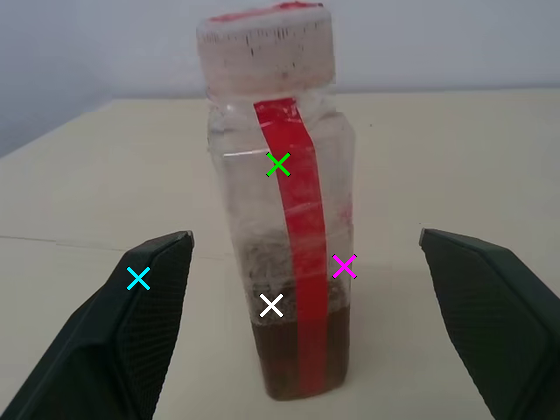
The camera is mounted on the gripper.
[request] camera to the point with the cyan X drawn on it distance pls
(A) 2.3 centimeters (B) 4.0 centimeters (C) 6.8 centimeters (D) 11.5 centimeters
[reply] (C) 6.8 centimeters
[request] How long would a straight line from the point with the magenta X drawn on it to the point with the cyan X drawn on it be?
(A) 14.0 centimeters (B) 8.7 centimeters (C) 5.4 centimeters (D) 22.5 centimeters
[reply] (B) 8.7 centimeters
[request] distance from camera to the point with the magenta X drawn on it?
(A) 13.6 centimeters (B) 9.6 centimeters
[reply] (A) 13.6 centimeters
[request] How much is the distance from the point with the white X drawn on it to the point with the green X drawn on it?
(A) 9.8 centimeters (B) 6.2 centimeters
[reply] (B) 6.2 centimeters
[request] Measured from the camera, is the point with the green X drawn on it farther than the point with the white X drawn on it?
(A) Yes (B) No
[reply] (B) No
